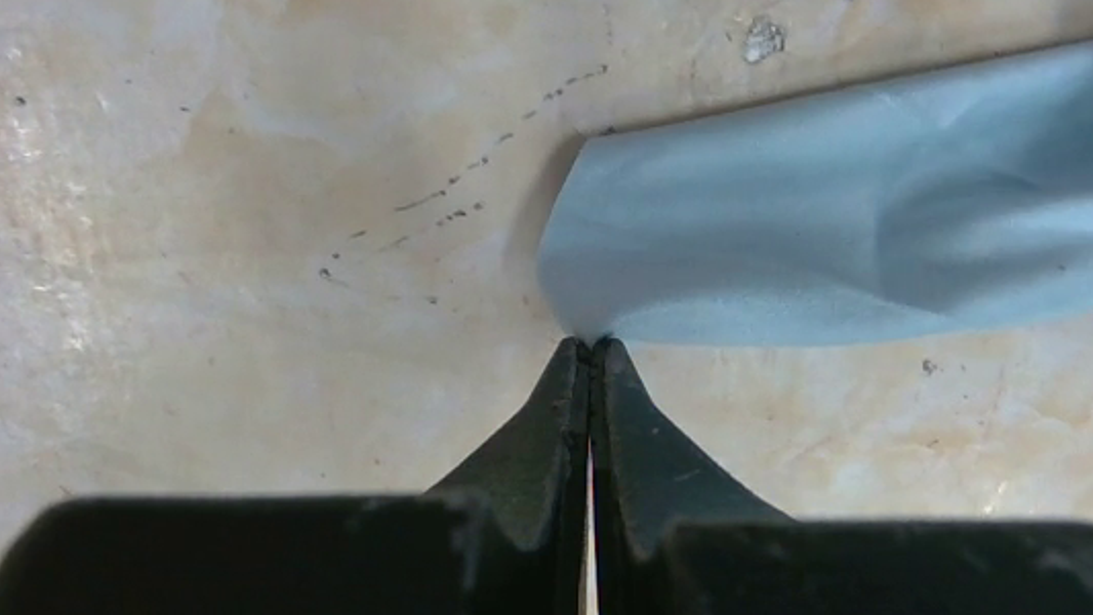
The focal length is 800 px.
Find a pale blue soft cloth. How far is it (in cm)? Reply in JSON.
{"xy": [958, 199], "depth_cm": 17.2}
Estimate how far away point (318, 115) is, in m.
0.146
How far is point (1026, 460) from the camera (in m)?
0.207
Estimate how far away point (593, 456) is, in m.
0.095
